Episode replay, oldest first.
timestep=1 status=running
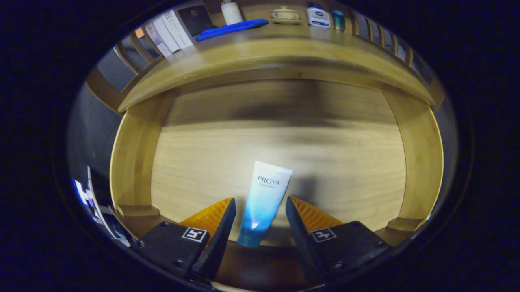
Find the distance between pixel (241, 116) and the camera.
Close to 20.4 cm.
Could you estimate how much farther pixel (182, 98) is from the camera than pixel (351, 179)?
Around 10.4 cm deeper.
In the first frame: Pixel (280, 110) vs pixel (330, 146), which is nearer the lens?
Pixel (330, 146) is closer.
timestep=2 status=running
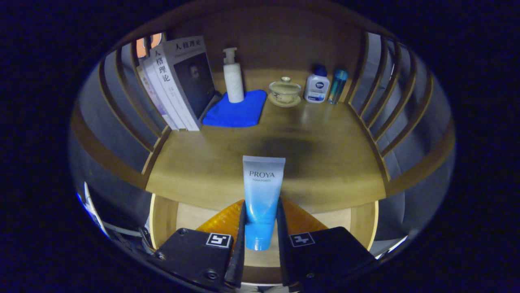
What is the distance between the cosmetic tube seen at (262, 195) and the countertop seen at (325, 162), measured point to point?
Approximately 15.4 cm.
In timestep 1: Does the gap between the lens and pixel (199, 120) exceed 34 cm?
no
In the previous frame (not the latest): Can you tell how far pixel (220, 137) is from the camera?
19.6 cm or so.
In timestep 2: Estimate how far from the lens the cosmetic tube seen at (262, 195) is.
Around 12.2 cm.
